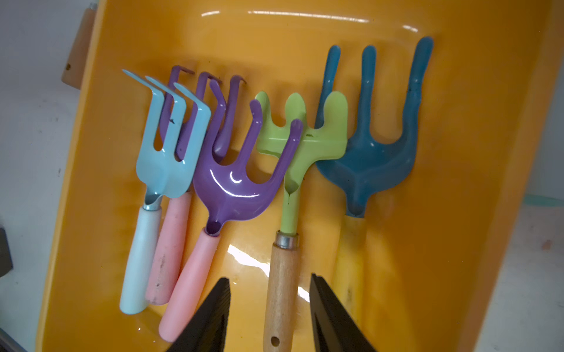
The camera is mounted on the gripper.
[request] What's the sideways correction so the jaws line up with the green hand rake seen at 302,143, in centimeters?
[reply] right: 2.0
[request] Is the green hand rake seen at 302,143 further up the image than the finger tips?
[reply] yes
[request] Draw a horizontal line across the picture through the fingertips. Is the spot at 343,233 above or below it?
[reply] above
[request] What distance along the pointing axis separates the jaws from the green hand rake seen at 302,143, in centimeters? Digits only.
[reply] 8.3
